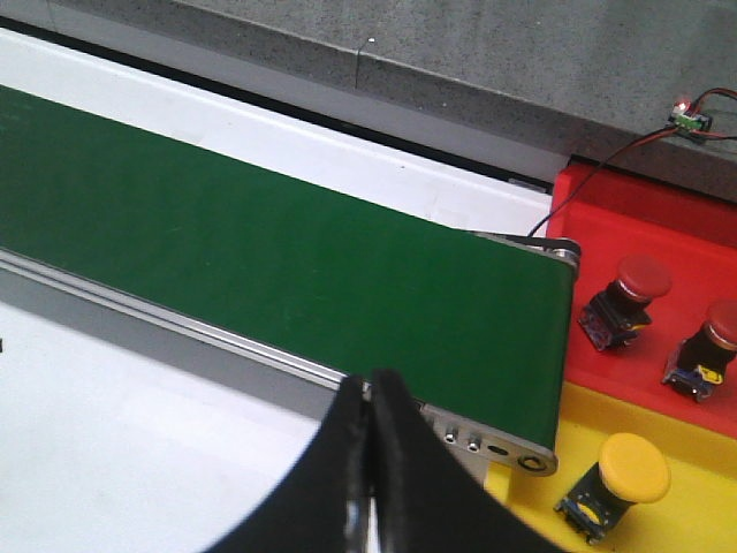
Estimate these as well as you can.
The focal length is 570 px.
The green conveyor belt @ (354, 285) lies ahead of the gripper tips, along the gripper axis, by 25.4 cm.
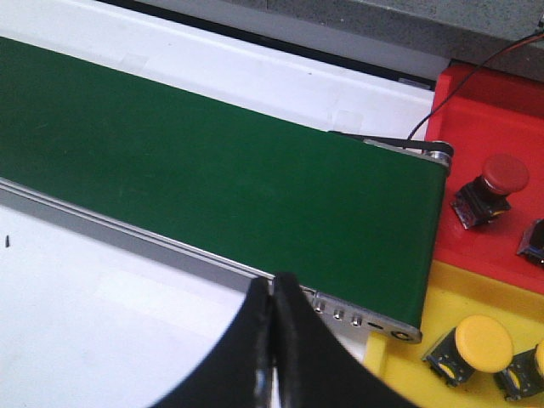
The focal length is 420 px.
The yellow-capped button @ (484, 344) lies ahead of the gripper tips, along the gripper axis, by 13.4 cm.
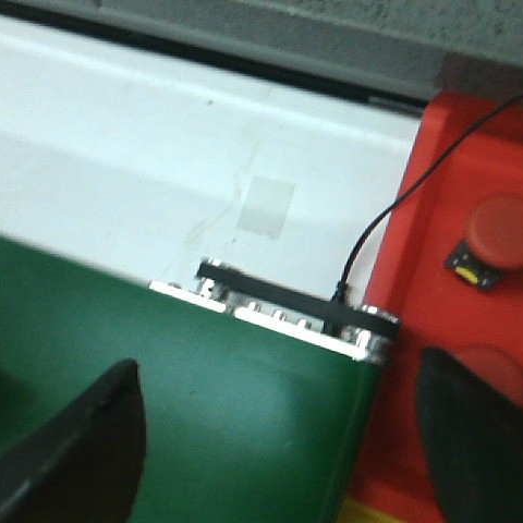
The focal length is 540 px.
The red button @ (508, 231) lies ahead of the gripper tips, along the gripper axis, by 14.7 cm.
